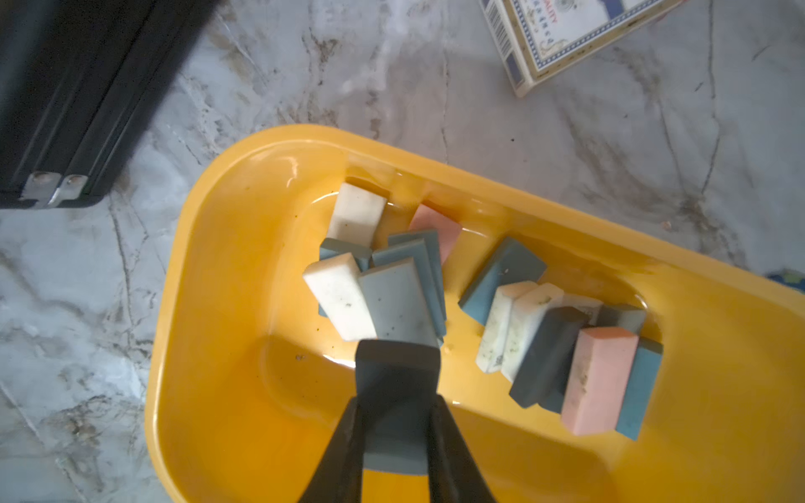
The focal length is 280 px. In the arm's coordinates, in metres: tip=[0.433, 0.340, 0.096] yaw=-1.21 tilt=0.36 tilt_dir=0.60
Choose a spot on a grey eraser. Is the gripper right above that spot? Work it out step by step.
Grey eraser: pixel (397, 365)
Going straight down, the gripper lands at: (398, 411)
Offset right in the picture ≈ 0.001 m
Offset up in the picture ≈ 0.021 m
Picture right, in the arm's axes = (cos(yaw), sin(yaw)) = (cos(-1.21), sin(-1.21)) = (0.353, -0.936)
Picture up, in the arm's axes = (-sin(yaw), cos(yaw)) = (0.936, 0.353)
Move = offset right · picture right + offset up · picture up = 0.001 · (0.353, -0.936) + 0.021 · (0.936, 0.353) = (0.020, 0.006) m
New position = tip + move = (0.433, 0.340) + (0.020, 0.006) = (0.453, 0.346) m
Distance to move = √(0.020² + 0.006²) = 0.021 m
Lined up (within 0.02 m)? 0.021 ≥ 0.02, so no
